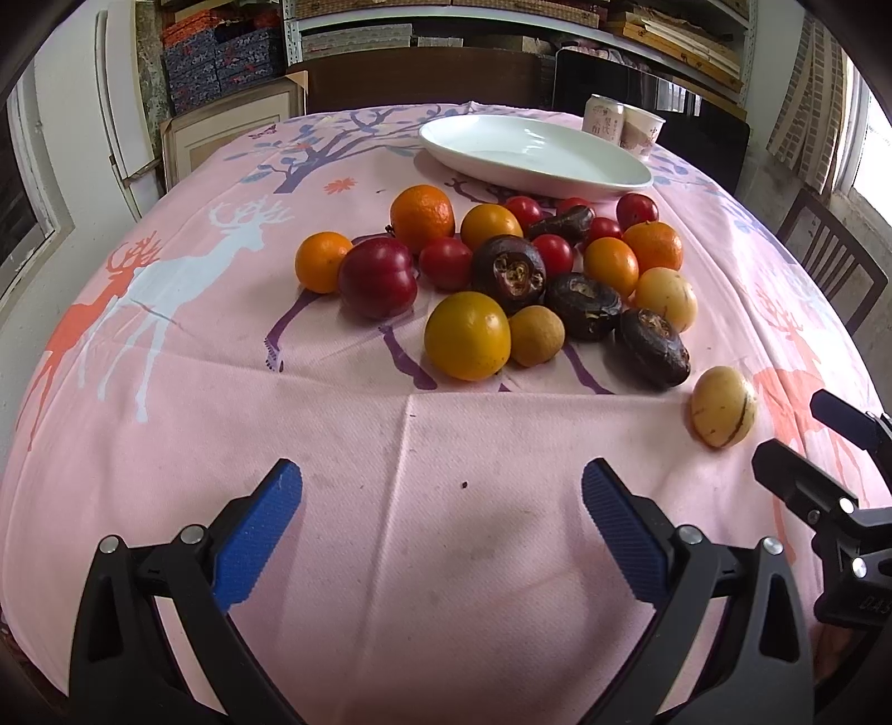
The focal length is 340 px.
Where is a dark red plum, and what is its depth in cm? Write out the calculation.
Pixel: (378, 276)
Edge pixels: (338, 288), (414, 269)
Size in pixels = sqrt((414 - 338)^2 + (288 - 269)^2) = 78 px
Real size: about 3.8 cm
Depth = focal length * real size / size in pixels = 340 * 3.8 / 78 = 16.6 cm
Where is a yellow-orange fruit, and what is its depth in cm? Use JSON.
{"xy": [467, 336], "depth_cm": 13.3}
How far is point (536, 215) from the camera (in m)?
0.210
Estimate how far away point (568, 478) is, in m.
0.124
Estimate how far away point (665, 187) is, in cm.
33.6
